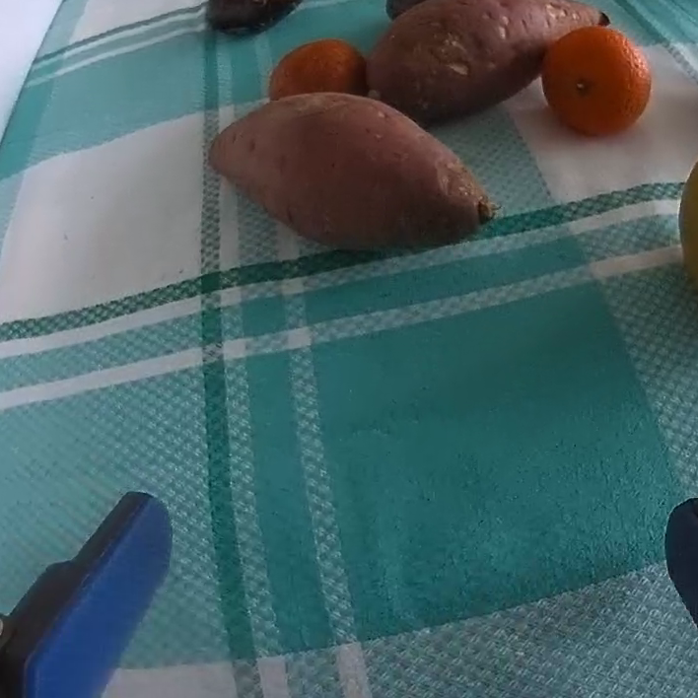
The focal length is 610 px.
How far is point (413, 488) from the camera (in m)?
0.125
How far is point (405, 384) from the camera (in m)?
0.139
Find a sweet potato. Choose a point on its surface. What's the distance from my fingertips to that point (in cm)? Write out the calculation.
Where the fingertips would meet: pixel (413, 486), depth ≈ 13.1 cm
Sweet potato: pixel (336, 166), depth ≈ 13.8 cm
Forward = object depth - fingertip depth = 13.8 - 13.1 = 0.7 cm
Right of the fingertips ≈ -1.8 cm
Down from the fingertips ≈ -7.3 cm
Straight-line distance = √(forward² + right² + down²) = √(0.7² + (-1.8)² + (-7.3)²) = 7.6 cm
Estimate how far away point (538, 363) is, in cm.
14.0
